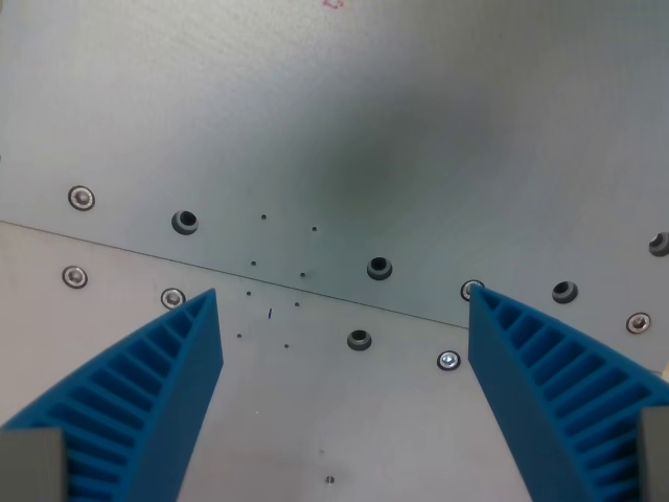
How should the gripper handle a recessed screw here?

Leave it in place, since it sits in the surface and offers little for the fingers to grip.

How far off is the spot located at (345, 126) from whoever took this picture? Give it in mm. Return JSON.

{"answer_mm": 440}

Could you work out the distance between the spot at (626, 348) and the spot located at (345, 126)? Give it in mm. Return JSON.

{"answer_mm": 294}

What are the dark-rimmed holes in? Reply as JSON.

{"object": "dark-rimmed holes", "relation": "in", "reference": "flat pale surface"}

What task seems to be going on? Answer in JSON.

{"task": "unclear; the open gripper is above a mostly bare surface, holding nothing"}

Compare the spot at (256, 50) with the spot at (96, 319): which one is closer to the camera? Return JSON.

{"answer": "spot at (256, 50)"}

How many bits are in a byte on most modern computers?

Eight bits

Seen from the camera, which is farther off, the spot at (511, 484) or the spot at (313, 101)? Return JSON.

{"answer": "spot at (511, 484)"}

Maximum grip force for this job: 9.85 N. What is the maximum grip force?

9.85 N

